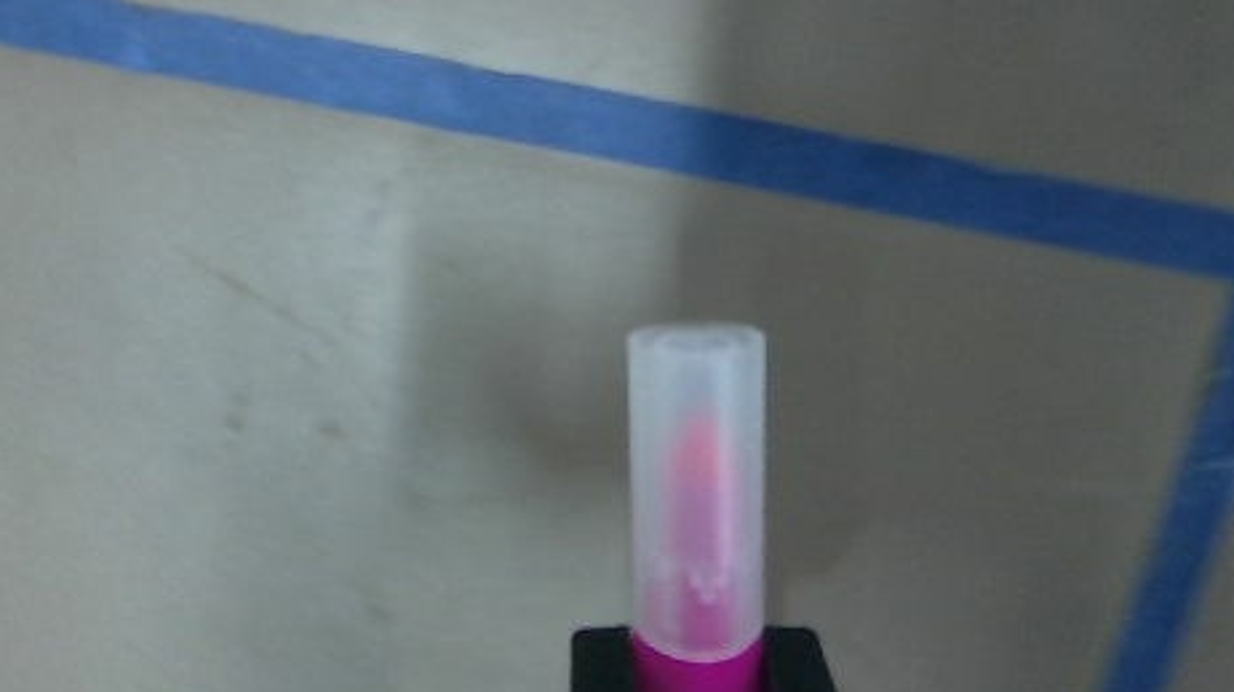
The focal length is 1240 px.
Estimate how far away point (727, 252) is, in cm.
18.4
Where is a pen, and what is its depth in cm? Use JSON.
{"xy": [693, 375], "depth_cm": 13.3}
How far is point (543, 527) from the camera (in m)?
0.193
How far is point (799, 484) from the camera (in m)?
0.191
